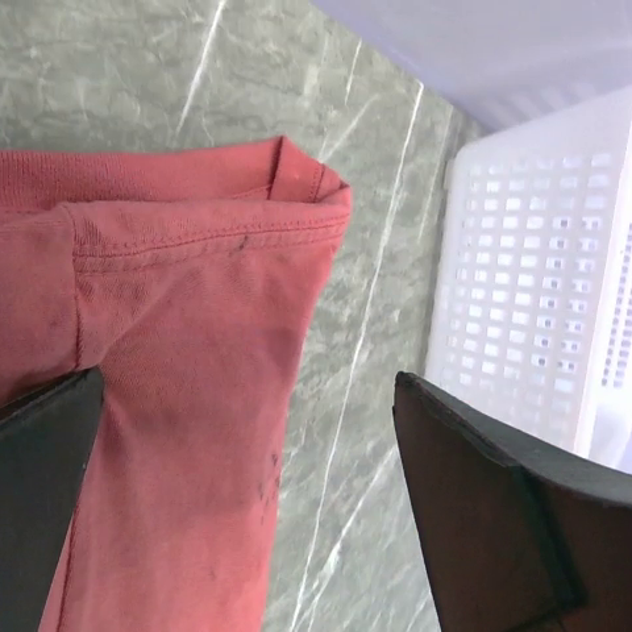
Fingertips: closer than 0.4 m to the basket at [543, 303]?
yes
